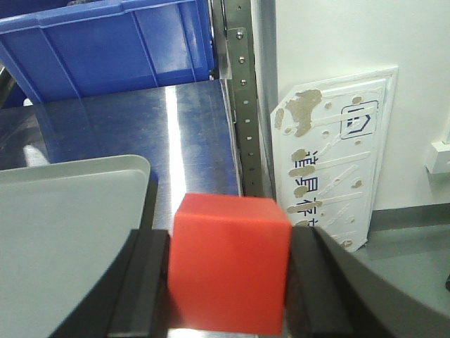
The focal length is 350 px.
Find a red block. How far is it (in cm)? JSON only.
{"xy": [230, 242], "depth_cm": 9.4}
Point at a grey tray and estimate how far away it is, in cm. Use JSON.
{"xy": [69, 214], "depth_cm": 37.6}
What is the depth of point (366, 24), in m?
0.773
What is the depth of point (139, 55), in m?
0.570
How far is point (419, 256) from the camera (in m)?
1.196
